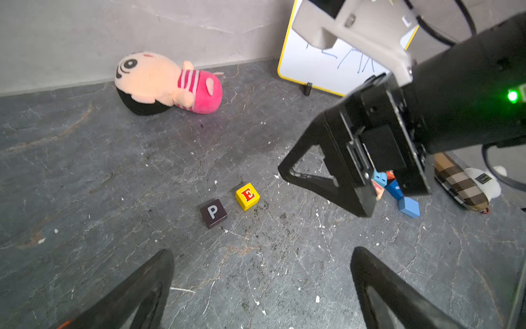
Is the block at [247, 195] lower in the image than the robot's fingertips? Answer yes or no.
no

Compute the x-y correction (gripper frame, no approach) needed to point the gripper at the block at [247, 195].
0.024m to the left and 0.095m down

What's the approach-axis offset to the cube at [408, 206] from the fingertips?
0.216m

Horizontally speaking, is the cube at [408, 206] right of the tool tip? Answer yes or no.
yes

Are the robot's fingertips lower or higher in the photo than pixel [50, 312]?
higher

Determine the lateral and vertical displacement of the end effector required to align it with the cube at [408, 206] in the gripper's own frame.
0.284m to the right and 0.154m down

